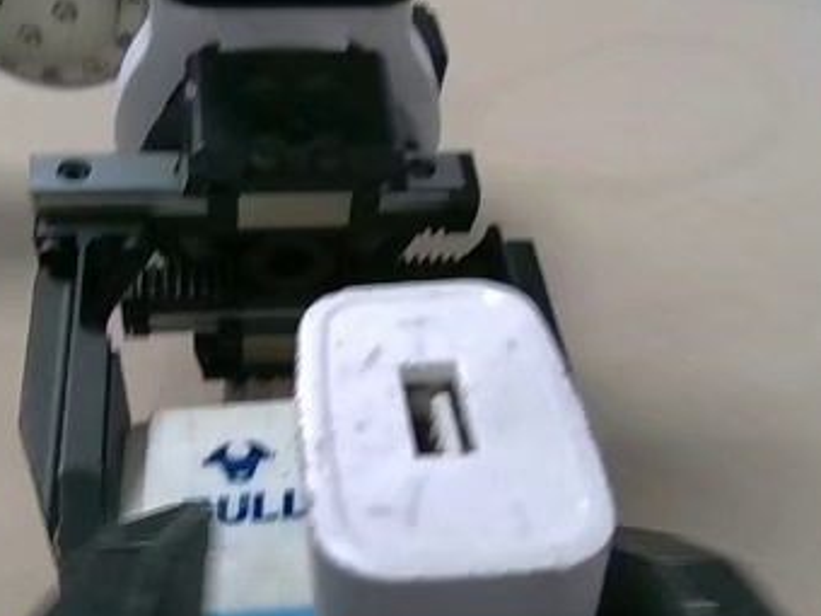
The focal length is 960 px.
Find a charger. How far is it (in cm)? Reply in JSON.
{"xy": [457, 573], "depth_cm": 6.9}
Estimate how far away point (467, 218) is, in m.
0.154
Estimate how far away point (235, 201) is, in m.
0.146
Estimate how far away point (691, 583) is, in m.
0.078
